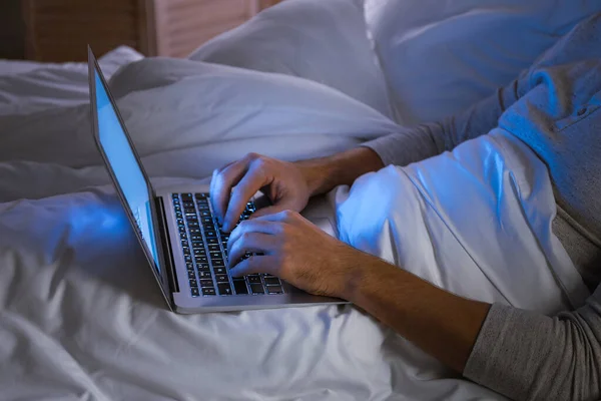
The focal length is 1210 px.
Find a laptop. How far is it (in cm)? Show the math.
Position in the image: (186, 226)
Edge pixels: (88, 47), (264, 308)
Span in the image = √((264 − 88)² + (308 − 47)²) = 315 px
True span ≈ 40.2 cm
Depth = focal length × true span / span in the image = 1210 × 40.2 / 315 = 154.4 cm
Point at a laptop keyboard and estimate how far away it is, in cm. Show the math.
Position in the image: (213, 252)
Edge pixels: (172, 194), (243, 294)
Span in the image = √((243 − 172)² + (294 − 194)²) = 123 px
True span ≈ 15.8 cm
Depth = focal length × true span / span in the image = 1210 × 15.8 / 123 = 155.4 cm
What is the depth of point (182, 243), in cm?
160.5
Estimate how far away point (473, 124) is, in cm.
195.2
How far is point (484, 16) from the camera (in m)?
2.127
